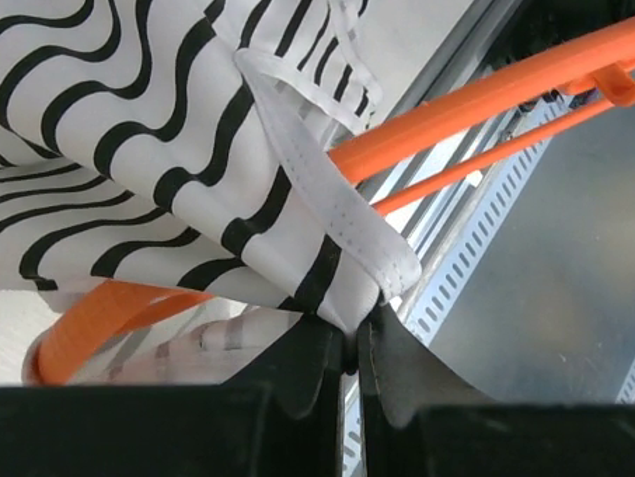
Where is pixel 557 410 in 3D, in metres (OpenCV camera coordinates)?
(0.014, 0.010, 0.032)

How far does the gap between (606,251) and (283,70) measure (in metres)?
0.465

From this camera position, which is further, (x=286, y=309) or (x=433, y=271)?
(x=433, y=271)

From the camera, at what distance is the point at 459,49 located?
421mm

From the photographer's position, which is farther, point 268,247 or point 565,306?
point 565,306

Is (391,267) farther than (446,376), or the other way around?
(391,267)

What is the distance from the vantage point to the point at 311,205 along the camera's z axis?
4.68 inches

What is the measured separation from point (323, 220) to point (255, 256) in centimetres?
1.6

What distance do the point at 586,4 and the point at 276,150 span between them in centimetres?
42.2

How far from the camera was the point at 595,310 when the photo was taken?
59.7 cm

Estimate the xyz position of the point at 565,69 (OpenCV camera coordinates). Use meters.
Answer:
(0.065, -0.044, 0.138)

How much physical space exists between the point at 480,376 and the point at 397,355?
1.417 ft

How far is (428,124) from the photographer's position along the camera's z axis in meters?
0.126

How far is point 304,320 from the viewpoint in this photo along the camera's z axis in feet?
0.364

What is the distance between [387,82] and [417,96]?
3.2cm

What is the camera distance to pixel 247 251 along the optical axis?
0.119m

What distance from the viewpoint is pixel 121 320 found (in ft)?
0.428

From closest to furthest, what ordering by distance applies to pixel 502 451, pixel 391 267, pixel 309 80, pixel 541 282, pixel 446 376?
pixel 502 451 < pixel 446 376 < pixel 391 267 < pixel 309 80 < pixel 541 282

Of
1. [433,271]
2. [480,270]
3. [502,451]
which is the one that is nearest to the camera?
[502,451]

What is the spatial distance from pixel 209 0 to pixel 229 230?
18.4 cm

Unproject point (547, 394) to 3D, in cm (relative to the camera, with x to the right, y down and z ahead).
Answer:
(23.8, 16.2, 55.8)

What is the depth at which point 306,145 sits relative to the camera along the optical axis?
121 millimetres

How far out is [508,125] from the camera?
0.461m
